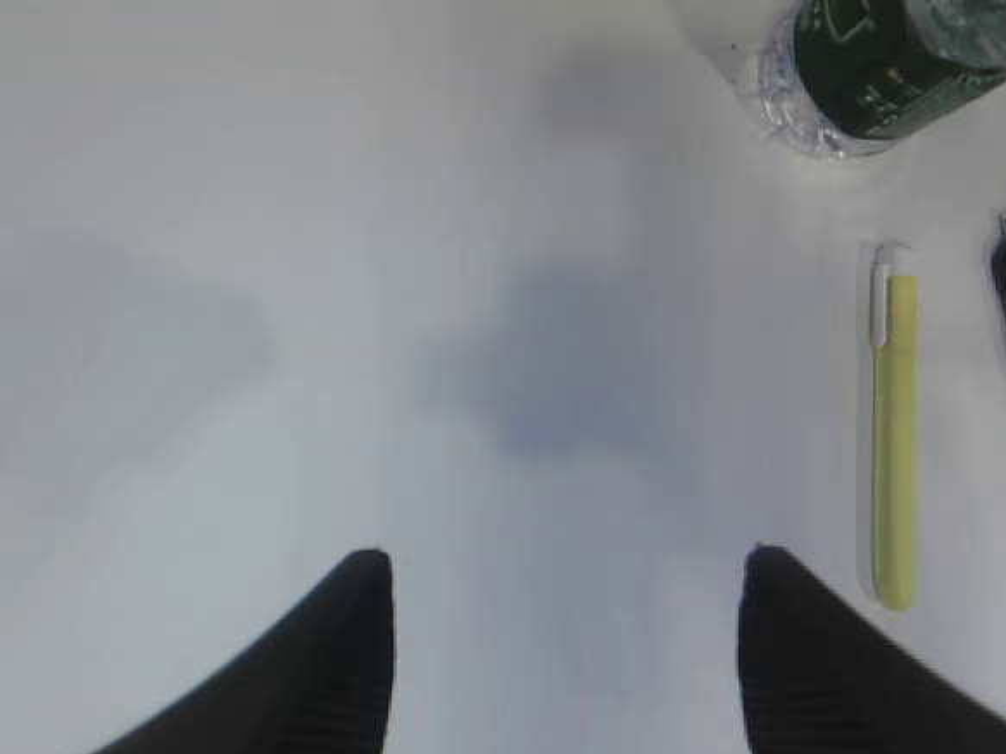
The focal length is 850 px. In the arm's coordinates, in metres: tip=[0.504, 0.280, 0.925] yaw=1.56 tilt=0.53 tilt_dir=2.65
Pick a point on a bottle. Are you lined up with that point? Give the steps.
Bottle: at (856, 73)
Going straight down, the gripper lands at: (434, 531)
Offset right in the image: about 0.119 m
Offset up in the image: about 0.141 m
Image right, in the arm's axes = (cos(yaw), sin(yaw)) = (cos(1.56), sin(1.56)) = (0.011, 1.000)
Image up, in the arm's axes = (-sin(yaw), cos(yaw)) = (-1.000, 0.011)
Move = offset right * image right + offset up * image up = 0.119 * (0.011, 1.000) + 0.141 * (-1.000, 0.011) = (-0.140, 0.121) m
Goal = tip + move = (0.504, 0.280) + (-0.140, 0.121) = (0.364, 0.401) m
Distance to move = sqrt((-0.140)^2 + 0.121^2) = 0.185 m
Lined up (within 0.02 m)? 0.185 >= 0.02, so no
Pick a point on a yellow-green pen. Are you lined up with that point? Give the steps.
Yellow-green pen: at (894, 311)
Going straight down, the gripper lands at: (434, 531)
Offset right in the image: about 0.161 m
Offset up in the image: about 0.078 m
Image right, in the arm's axes = (cos(yaw), sin(yaw)) = (cos(1.56), sin(1.56)) = (0.011, 1.000)
Image up, in the arm's axes = (-sin(yaw), cos(yaw)) = (-1.000, 0.011)
Move = offset right * image right + offset up * image up = 0.161 * (0.011, 1.000) + 0.078 * (-1.000, 0.011) = (-0.076, 0.162) m
Goal = tip + move = (0.504, 0.280) + (-0.076, 0.162) = (0.428, 0.442) m
Distance to move = sqrt((-0.076)^2 + 0.162^2) = 0.179 m
Lined up (within 0.02 m)? 0.179 >= 0.02, so no
